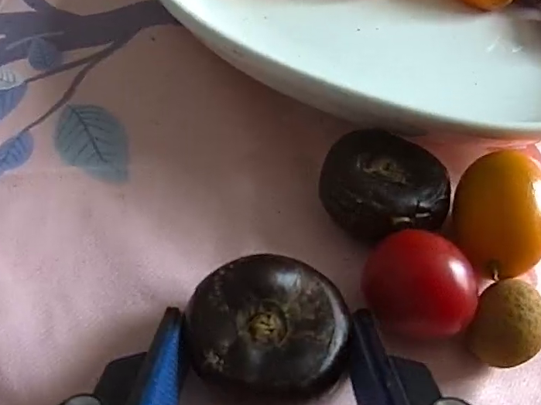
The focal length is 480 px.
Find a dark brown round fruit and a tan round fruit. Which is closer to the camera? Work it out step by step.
Dark brown round fruit: at (379, 185), depth ≈ 13.6 cm
Tan round fruit: at (508, 331), depth ≈ 11.2 cm
Depths: 11.2 < 13.6
Answer: tan round fruit
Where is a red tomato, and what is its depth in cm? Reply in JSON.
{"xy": [418, 282], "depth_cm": 11.4}
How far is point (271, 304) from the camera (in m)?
0.111
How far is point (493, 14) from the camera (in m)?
0.223
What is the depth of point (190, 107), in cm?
17.5
